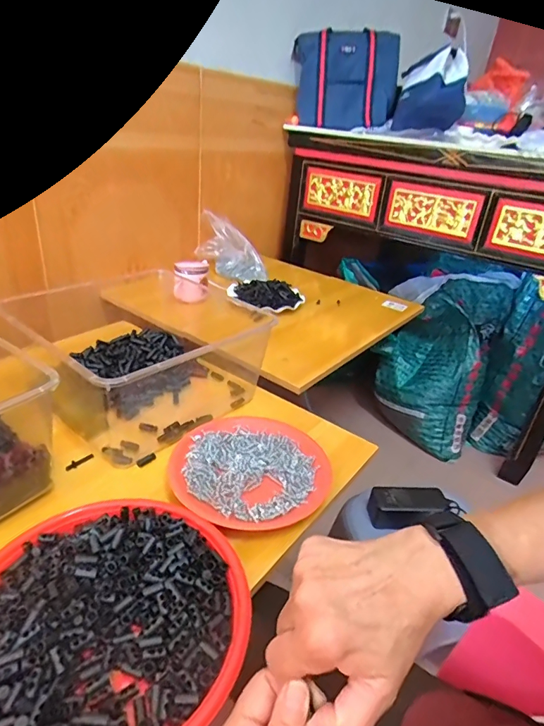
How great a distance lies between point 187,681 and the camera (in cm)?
33.2

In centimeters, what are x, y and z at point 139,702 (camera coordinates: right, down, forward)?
(-9.9, 25.4, 32.6)

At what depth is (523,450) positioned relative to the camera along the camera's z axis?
1442 millimetres

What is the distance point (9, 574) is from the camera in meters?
0.396

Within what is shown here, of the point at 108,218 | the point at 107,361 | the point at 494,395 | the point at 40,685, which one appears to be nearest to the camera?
the point at 40,685

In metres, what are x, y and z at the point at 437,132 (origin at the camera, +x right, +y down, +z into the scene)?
(0.432, -0.601, 1.138)

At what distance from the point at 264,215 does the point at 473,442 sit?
3.463 ft

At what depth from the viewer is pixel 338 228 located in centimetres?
142.4

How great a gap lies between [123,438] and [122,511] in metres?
0.146

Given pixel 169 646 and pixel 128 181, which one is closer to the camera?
pixel 169 646

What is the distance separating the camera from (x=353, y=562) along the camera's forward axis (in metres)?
0.278

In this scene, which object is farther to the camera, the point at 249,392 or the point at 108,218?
the point at 108,218

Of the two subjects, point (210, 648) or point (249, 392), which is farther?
point (249, 392)

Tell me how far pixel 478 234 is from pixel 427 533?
3.481 ft

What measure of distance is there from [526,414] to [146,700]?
1.410 m

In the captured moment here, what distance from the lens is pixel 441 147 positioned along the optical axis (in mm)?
1099

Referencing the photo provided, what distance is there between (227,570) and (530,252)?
3.513ft

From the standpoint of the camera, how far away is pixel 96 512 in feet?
1.505

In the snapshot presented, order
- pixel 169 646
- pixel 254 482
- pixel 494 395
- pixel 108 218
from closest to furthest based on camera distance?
pixel 169 646 → pixel 254 482 → pixel 108 218 → pixel 494 395

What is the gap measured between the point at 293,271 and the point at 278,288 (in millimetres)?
390

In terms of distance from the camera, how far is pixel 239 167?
137.1 centimetres

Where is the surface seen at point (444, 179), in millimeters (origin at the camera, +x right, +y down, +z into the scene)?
(453, -483, 1146)

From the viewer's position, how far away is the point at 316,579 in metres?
0.265
